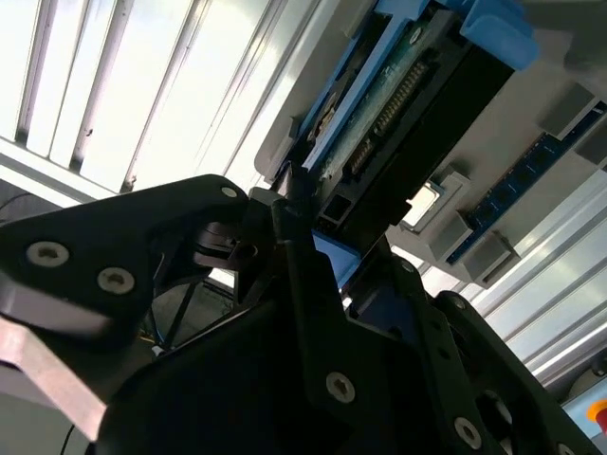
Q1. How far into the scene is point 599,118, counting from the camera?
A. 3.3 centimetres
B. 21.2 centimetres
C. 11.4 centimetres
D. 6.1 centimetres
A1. B

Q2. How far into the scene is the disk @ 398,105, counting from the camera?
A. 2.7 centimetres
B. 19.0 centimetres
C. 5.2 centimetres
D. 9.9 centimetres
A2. D

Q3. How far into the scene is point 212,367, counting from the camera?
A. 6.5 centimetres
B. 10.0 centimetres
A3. A

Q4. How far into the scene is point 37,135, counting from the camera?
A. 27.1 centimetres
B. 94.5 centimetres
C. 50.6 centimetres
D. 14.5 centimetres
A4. A

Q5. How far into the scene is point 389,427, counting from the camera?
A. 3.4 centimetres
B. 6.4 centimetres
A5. B

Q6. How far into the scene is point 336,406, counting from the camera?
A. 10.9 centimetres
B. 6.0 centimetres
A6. B

